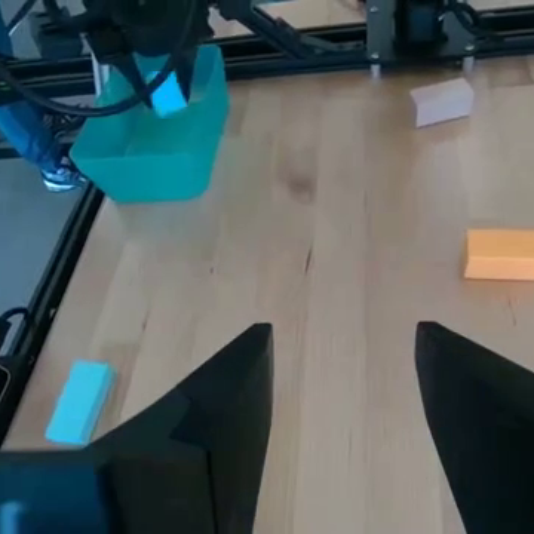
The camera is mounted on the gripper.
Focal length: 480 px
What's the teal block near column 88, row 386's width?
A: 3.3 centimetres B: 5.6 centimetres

A

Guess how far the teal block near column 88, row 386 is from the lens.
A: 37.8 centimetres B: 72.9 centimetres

A

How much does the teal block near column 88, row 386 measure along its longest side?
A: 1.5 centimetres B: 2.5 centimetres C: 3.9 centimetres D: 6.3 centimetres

D

